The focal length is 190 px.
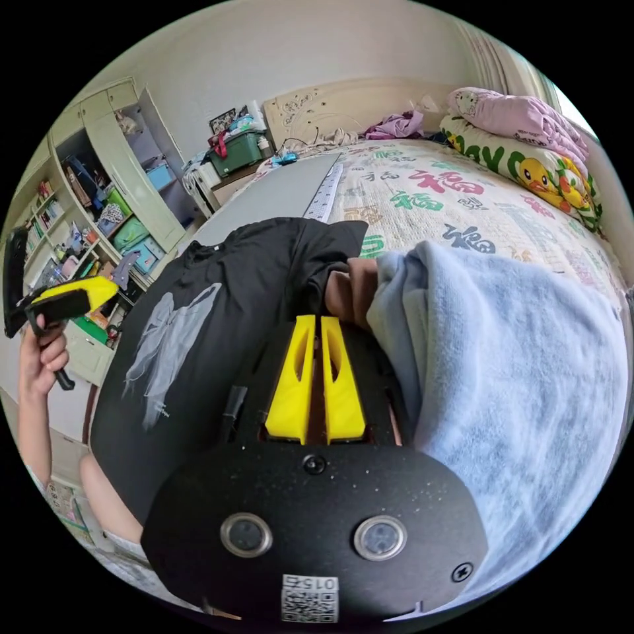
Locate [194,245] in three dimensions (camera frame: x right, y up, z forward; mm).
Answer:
(-387, 246, 503)

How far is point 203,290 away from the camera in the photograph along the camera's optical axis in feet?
1.189

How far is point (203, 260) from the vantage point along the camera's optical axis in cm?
45.8

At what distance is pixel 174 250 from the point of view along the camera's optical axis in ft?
6.781

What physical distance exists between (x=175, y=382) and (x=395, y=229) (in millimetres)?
469

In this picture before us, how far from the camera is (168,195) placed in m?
1.906

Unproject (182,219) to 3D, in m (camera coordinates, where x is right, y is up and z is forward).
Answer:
(-2.096, 1.623, 2.279)

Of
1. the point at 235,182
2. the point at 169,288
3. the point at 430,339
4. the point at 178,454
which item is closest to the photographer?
the point at 430,339

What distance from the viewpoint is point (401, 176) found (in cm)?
48.0

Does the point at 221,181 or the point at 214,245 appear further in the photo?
the point at 221,181

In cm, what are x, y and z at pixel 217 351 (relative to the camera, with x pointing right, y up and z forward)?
(-14.5, -4.3, 25.8)

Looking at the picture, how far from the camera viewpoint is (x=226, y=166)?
150.7 cm

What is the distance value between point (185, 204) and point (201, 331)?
329.2 cm

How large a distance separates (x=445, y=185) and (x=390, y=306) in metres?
0.606

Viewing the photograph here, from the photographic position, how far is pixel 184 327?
1.030ft

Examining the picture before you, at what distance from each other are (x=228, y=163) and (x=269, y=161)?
610mm

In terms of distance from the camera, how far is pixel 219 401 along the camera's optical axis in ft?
0.698

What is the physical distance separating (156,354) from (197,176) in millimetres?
2213

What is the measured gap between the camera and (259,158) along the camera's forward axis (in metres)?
1.498

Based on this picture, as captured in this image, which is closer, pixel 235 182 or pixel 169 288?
pixel 169 288

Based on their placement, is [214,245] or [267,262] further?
[214,245]

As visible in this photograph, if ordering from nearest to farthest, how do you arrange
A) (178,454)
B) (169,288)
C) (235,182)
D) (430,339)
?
(430,339) → (178,454) → (169,288) → (235,182)

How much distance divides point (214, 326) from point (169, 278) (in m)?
0.377
